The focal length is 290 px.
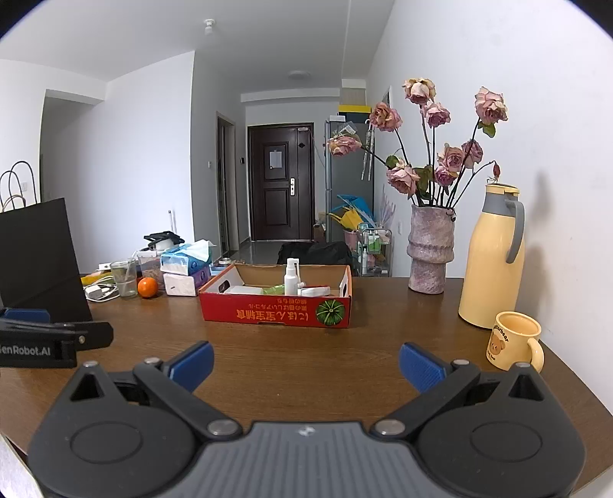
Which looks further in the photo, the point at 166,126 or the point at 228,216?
the point at 228,216

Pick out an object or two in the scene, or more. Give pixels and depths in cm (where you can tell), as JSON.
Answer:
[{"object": "yellow thermos", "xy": [492, 257], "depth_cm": 50.6}, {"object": "black paper bag", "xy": [38, 261]}, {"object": "white spray bottle", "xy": [291, 277], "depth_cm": 61.4}, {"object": "red cardboard box", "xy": [276, 312], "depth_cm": 59.1}, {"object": "yellow bear mug", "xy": [513, 341], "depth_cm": 37.9}]

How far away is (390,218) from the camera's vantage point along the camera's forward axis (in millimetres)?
2335

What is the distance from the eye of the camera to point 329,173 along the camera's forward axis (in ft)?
10.35

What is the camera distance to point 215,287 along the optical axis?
0.68 m

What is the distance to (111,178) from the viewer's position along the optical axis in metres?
2.75

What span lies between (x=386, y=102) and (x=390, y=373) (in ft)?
8.02

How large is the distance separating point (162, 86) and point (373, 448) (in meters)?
3.64

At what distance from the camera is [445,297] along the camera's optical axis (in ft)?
2.37

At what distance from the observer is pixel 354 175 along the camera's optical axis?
3146mm

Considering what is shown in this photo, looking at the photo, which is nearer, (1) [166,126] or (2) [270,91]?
(1) [166,126]

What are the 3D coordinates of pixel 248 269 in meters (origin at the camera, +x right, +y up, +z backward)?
(-0.171, 0.021, -0.812)

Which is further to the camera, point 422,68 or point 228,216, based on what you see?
point 228,216

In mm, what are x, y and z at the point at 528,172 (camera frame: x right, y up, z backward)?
(592, 281, -555)

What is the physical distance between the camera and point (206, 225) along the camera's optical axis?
3.31 meters

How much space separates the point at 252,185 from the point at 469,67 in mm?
4531

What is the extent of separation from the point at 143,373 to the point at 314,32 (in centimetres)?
331.6

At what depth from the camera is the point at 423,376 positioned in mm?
105
